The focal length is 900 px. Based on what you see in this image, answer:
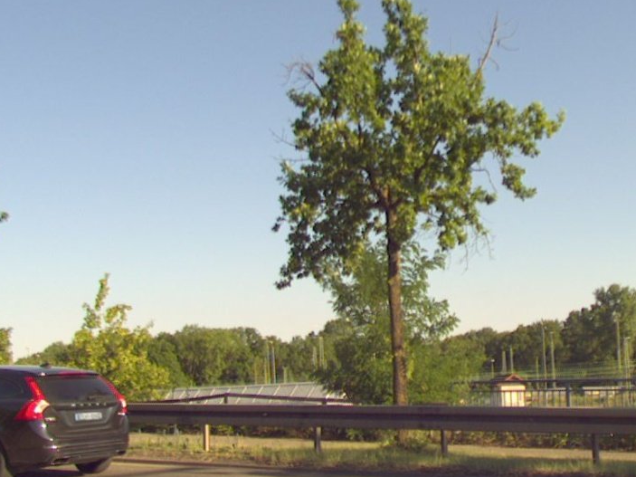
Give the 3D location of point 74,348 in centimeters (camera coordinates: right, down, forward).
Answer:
(-585, 261, 2185)

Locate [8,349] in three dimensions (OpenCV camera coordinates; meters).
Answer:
(-10.52, 3.70, 30.99)

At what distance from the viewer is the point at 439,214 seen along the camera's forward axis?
1297 cm

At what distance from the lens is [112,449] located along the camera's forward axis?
386 inches

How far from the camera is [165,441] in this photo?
10.4 meters

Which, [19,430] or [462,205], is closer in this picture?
[19,430]

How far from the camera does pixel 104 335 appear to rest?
22839 millimetres

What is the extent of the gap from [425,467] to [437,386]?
5.29 metres

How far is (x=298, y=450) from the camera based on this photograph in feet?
46.0

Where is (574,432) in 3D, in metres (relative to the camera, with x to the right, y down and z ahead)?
(2.97, 2.17, 10.18)

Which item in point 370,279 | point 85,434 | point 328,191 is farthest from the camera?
point 370,279

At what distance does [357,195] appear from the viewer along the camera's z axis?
12.9 metres

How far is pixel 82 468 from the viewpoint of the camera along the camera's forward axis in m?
9.87

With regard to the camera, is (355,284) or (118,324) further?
(118,324)

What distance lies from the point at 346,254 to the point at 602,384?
459 cm

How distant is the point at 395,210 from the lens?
13040 millimetres

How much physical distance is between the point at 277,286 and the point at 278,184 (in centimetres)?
192

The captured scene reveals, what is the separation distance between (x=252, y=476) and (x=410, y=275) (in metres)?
5.75

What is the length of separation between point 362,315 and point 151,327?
615 centimetres

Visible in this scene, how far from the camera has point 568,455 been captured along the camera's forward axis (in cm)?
1364

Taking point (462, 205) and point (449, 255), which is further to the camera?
point (449, 255)

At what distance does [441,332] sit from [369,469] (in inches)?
235

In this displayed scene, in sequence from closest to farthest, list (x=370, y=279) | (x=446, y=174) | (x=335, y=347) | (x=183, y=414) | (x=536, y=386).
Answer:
(x=183, y=414)
(x=446, y=174)
(x=536, y=386)
(x=370, y=279)
(x=335, y=347)
